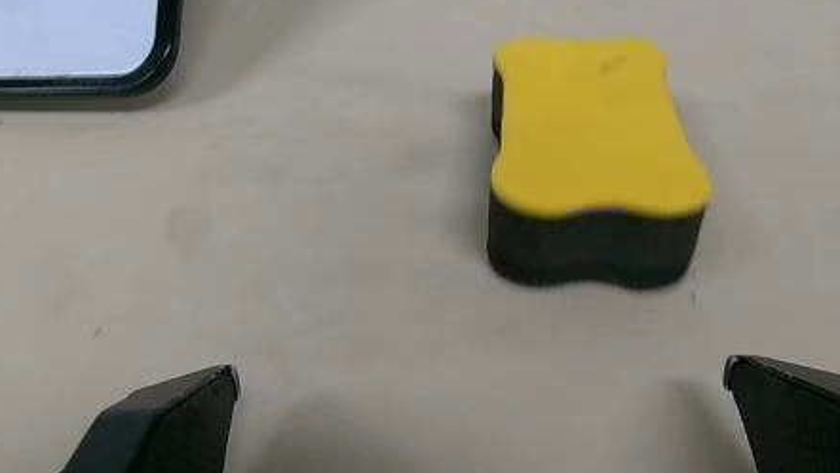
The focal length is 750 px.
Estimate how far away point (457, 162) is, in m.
0.154
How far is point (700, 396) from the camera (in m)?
0.114
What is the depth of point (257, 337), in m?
0.125
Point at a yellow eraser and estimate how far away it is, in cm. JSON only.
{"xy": [597, 177], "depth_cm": 12.1}
